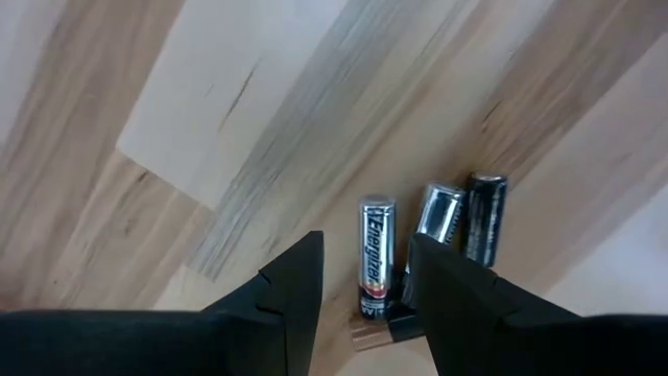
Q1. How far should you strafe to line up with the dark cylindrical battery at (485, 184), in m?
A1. 0.042 meters right

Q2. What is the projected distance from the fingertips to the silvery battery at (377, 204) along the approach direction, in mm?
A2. 22 millimeters

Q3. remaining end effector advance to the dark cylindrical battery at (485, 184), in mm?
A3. 17 millimeters

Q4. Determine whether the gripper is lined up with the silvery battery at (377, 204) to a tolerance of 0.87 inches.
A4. Yep

